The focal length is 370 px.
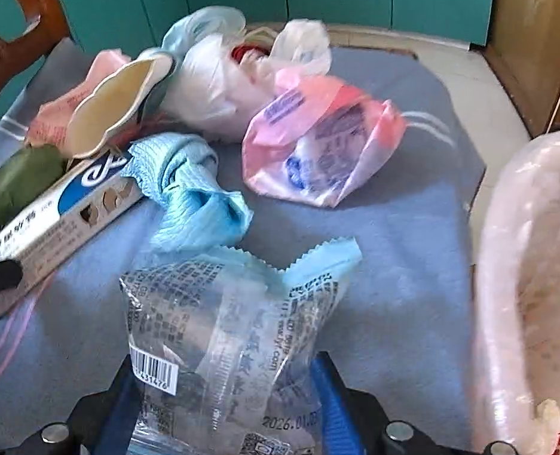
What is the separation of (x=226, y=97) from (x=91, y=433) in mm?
184

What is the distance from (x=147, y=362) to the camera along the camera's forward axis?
10.5 centimetres

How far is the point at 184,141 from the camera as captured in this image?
0.207 m

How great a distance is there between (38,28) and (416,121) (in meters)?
0.401

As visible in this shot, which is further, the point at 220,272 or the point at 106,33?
the point at 106,33

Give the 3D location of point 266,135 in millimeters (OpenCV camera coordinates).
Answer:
(-7, -50, 194)

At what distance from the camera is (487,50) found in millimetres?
1259

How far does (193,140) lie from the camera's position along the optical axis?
21.1 cm

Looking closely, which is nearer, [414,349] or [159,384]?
[159,384]

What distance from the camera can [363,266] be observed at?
17.7 centimetres

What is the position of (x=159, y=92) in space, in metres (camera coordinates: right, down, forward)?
(-0.073, -0.087, 0.213)

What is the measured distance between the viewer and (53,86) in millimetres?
336

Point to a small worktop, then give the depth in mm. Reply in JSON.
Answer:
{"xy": [413, 252], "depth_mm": 178}

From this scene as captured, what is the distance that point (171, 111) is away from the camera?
22.0cm

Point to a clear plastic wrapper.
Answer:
(229, 359)

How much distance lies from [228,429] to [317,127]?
0.464 feet

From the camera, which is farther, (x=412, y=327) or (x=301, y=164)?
(x=301, y=164)

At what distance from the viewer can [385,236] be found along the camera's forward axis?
0.186 meters

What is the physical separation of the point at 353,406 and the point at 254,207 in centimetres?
13.9
